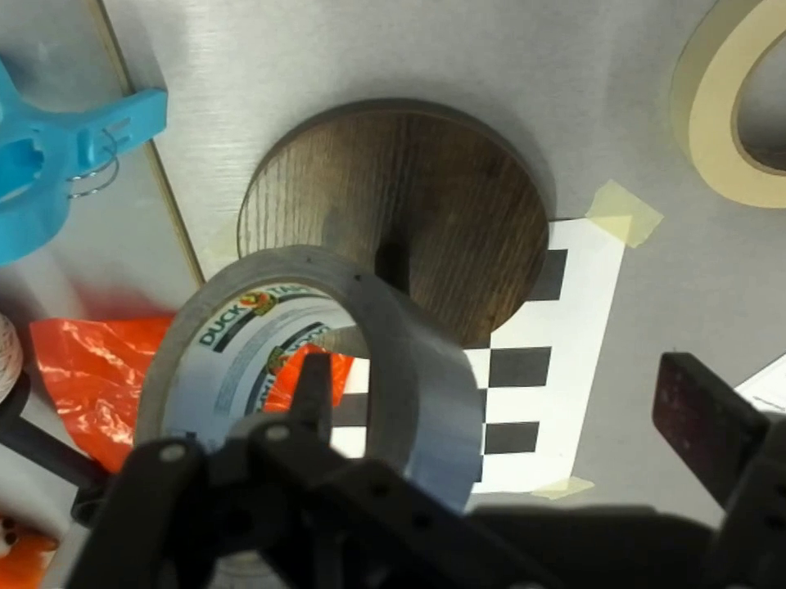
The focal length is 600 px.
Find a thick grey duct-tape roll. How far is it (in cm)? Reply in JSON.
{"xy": [243, 320], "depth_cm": 20.7}
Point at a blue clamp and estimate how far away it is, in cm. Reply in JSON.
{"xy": [42, 150], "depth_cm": 23.1}
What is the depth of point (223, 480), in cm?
11.0
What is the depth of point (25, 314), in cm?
38.8
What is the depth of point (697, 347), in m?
0.40
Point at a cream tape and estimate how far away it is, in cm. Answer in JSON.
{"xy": [621, 213], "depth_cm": 32.8}
